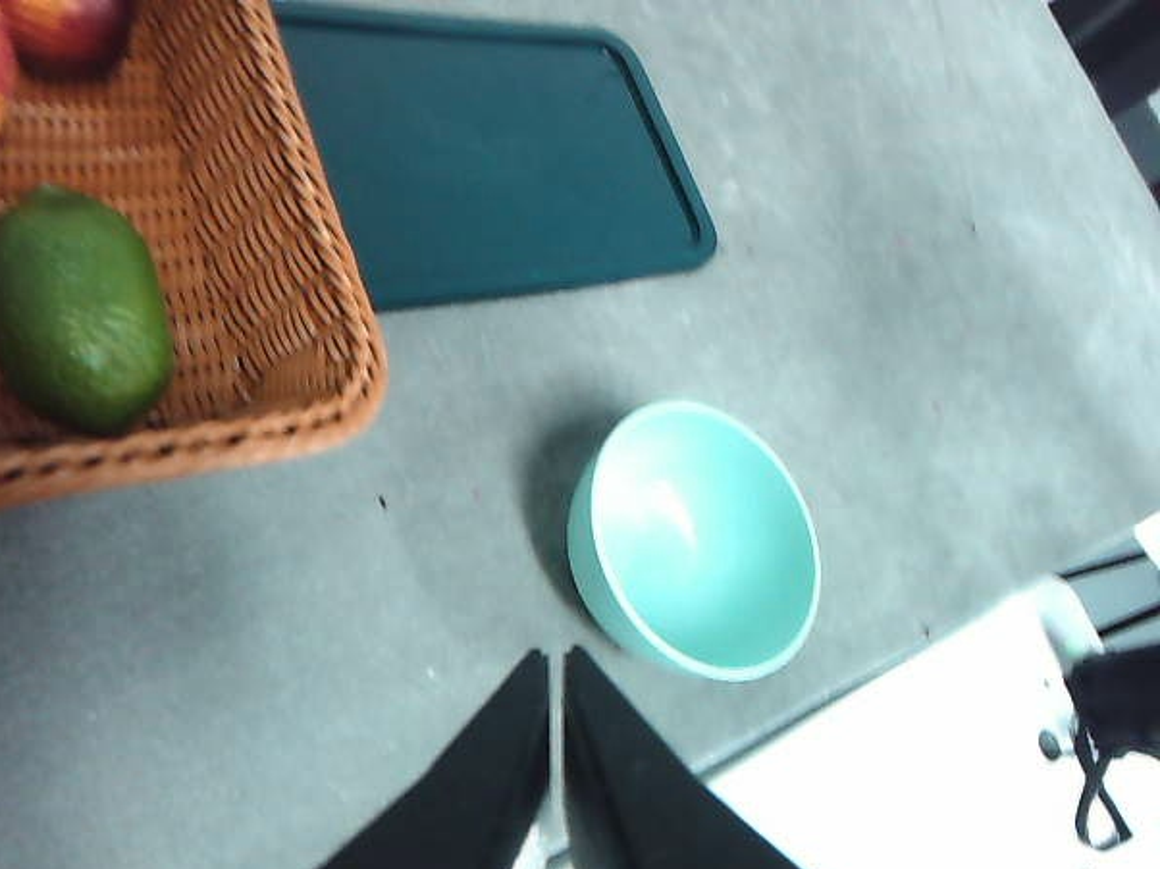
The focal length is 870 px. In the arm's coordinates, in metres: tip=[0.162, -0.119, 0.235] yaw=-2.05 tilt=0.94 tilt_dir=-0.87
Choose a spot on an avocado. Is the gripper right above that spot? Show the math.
Avocado: pixel (74, 307)
Going straight down, the gripper lands at: (264, 821)
Gap right in the picture ≈ -0.089 m
Gap up in the picture ≈ 0.134 m
Picture right, in the arm's axes = (cos(yaw), sin(yaw)) = (cos(-2.05), sin(-2.05)) = (-0.461, -0.887)
Picture up, in the arm's axes = (-sin(yaw), cos(yaw)) = (0.887, -0.461)
Move = gap right * picture right + gap up * picture up = -0.089 * (-0.461, -0.887) + 0.134 * (0.887, -0.461) = (0.160, 0.017) m
Goal = tip + move = (0.162, -0.119) + (0.160, 0.017) = (0.322, -0.102) m
Distance to move = sqrt(0.160^2 + 0.017^2) = 0.161 m
Lined up (within 0.02 m)? 0.161 >= 0.02, so no
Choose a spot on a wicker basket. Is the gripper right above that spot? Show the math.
Wicker basket: pixel (295, 289)
Going straight down, the gripper lands at: (264, 821)
Gap right in the picture ≈ -0.025 m, ignoring height (the point only appears right of the landing spot because of the viewpoint)
Gap up in the picture ≈ 0.178 m
Picture right, in the arm's axes = (cos(yaw), sin(yaw)) = (cos(-2.05), sin(-2.05)) = (-0.461, -0.887)
Picture up, in the arm's axes = (-sin(yaw), cos(yaw)) = (0.887, -0.461)
Move = gap right * picture right + gap up * picture up = -0.025 * (-0.461, -0.887) + 0.178 * (0.887, -0.461) = (0.169, -0.060) m
Goal = tip + move = (0.162, -0.119) + (0.169, -0.060) = (0.331, -0.179) m
Distance to move = sqrt(0.169^2 + (-0.060)^2) = 0.179 m
Lined up (within 0.02 m)? 0.179 >= 0.02, so no
